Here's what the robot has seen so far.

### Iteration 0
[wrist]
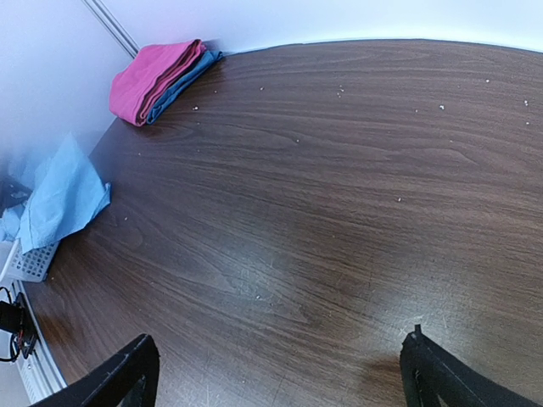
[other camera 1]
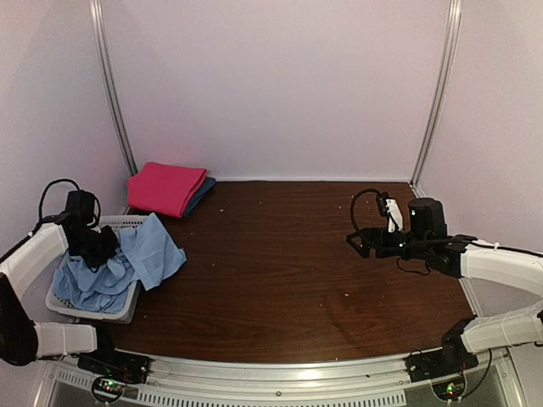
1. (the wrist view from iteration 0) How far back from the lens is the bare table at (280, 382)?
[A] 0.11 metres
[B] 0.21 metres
[B] 0.21 metres
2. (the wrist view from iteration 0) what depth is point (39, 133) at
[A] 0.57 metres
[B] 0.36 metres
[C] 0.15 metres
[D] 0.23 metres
[A] 0.57 metres

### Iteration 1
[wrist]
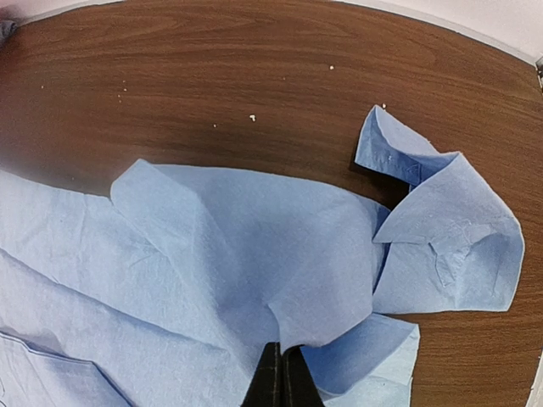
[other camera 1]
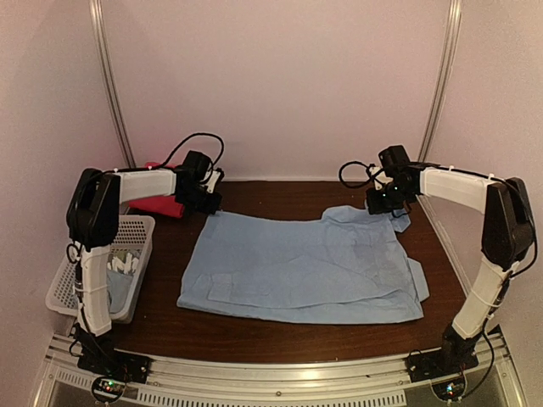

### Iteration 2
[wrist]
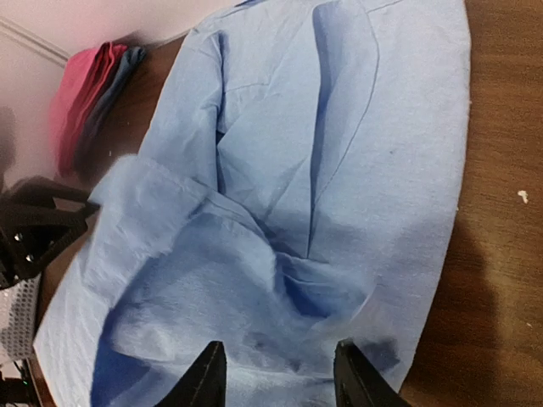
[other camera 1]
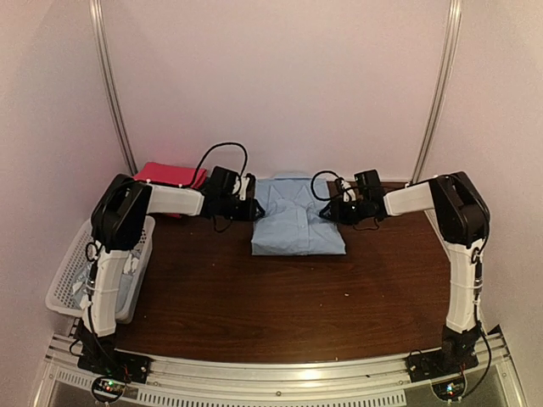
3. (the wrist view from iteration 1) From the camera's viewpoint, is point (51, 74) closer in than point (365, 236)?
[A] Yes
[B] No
[B] No
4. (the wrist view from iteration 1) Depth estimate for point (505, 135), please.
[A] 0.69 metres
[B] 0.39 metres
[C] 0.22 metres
[C] 0.22 metres
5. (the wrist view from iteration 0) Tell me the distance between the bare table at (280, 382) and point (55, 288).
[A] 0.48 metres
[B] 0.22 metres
[A] 0.48 metres
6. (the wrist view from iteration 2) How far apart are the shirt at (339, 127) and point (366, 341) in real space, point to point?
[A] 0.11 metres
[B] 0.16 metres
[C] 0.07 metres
[A] 0.11 metres
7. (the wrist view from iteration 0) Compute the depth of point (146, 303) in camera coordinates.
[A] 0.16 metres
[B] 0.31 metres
[B] 0.31 metres
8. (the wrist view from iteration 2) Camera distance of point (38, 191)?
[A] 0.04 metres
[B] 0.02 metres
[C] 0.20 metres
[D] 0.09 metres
[C] 0.20 metres
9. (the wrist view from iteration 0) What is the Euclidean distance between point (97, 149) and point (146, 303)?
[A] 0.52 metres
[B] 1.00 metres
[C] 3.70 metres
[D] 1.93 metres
[A] 0.52 metres
